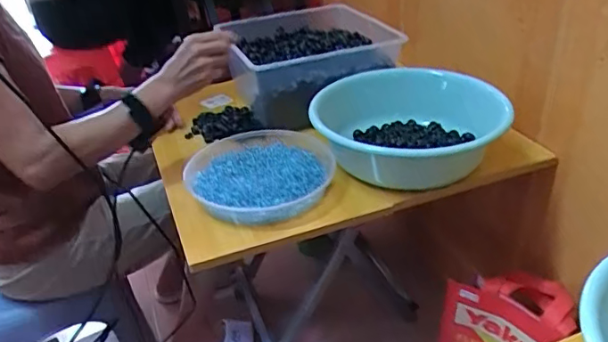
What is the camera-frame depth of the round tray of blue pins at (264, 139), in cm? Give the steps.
Opposite edges: (185, 188), (335, 160)
Actual size across the line of sight ≈ 24.4 cm
Size in the image = √((335 - 185)² + (188 - 160)²) = 153 px
Focal length ≈ 530 px
Distance from the camera = focal length × actual size / size in the image = 530 × 24.4 / 153 = 84.5 cm
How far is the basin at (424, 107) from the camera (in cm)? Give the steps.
Opposite edges: (308, 112), (513, 122)
Actual size across the line of sight ≈ 32.5 cm
Size in the image = √((513 - 308)² + (122 - 112)²) = 205 px
Distance from the camera = focal length × actual size / size in the image = 530 × 32.5 / 205 = 84.0 cm
